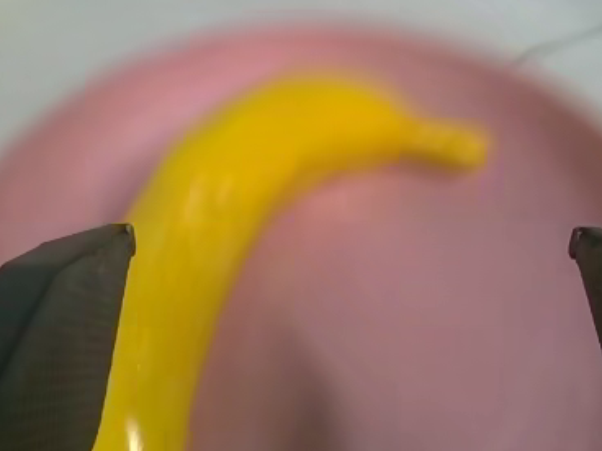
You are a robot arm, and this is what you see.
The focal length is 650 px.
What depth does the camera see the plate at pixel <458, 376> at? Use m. 0.174 m.
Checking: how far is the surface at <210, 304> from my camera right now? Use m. 0.170 m.
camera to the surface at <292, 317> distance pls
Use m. 0.185 m.
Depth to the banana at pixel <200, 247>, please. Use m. 0.171 m.
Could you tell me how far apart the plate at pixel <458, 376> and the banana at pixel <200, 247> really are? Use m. 0.077 m.
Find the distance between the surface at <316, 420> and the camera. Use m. 0.167 m.
